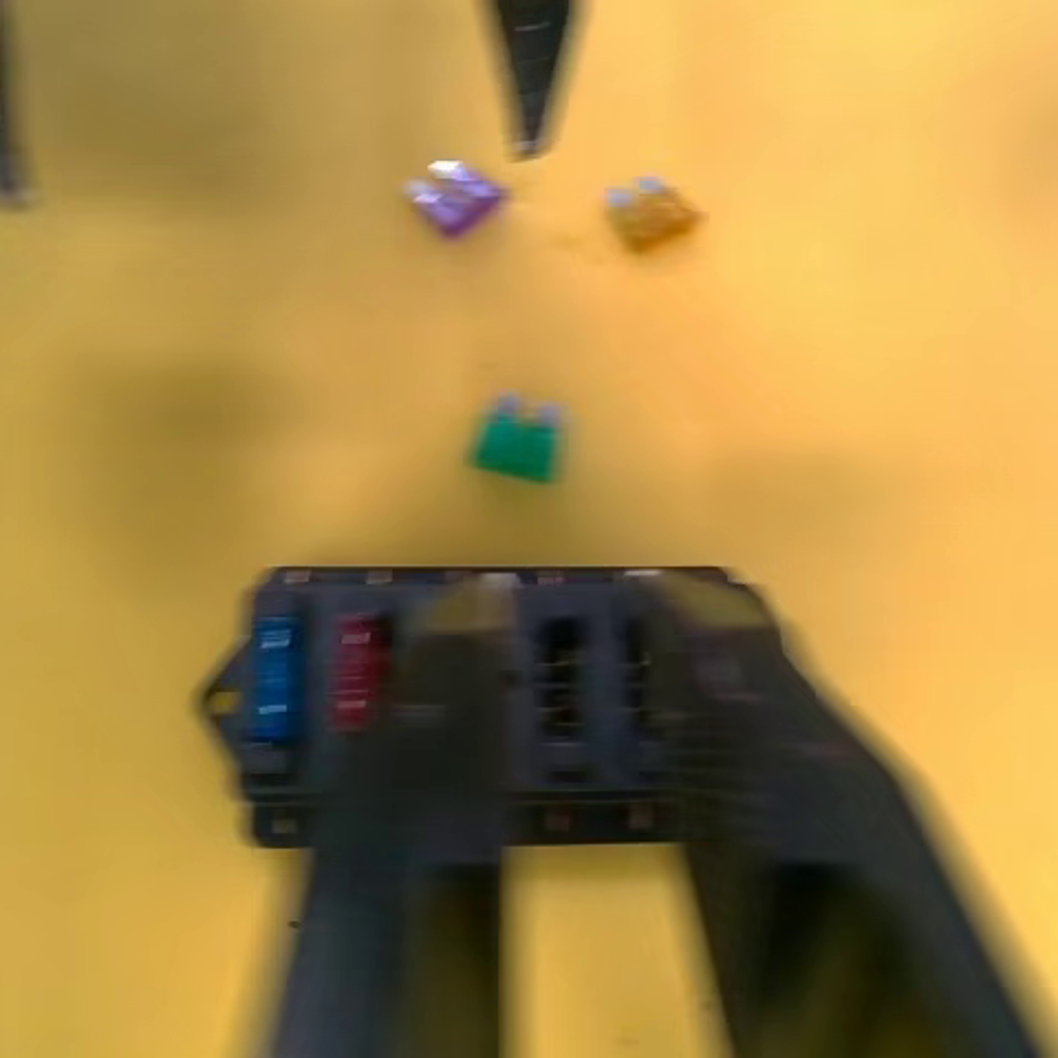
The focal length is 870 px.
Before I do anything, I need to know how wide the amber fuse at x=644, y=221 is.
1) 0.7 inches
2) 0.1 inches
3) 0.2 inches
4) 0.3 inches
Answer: 1
